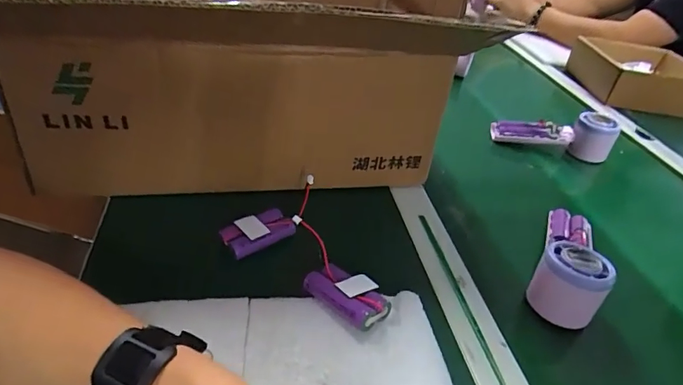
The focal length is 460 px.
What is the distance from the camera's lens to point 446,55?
0.434 meters

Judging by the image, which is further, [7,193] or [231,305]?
[7,193]

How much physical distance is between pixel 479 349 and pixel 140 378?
242mm

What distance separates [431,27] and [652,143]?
58.5cm

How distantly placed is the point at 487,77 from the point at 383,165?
0.804 metres

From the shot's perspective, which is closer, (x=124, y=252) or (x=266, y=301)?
(x=266, y=301)

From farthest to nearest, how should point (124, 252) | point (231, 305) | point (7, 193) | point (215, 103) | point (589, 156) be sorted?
point (7, 193), point (589, 156), point (124, 252), point (215, 103), point (231, 305)

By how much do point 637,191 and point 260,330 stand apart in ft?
2.051

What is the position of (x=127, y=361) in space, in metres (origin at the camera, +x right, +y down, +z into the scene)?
(-0.115, 0.091, 0.244)

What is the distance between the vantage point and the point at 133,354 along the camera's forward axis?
0.247 metres

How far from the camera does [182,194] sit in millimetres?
474

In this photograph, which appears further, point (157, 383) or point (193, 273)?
point (193, 273)

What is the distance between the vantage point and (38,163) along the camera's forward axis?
0.413 metres

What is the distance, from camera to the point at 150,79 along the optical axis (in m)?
0.379

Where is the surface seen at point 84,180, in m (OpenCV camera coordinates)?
(-0.245, -0.011, 0.430)

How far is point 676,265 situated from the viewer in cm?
67.7

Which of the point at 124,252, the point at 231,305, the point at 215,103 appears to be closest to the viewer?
the point at 231,305

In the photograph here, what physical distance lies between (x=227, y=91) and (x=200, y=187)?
4.55 inches

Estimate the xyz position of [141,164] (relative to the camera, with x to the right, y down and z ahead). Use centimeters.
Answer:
(-19.0, -2.6, 42.8)

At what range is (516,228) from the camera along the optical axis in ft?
2.385

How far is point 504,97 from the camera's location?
1.185 meters

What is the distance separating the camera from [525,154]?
676mm

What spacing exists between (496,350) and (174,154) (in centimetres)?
32.9
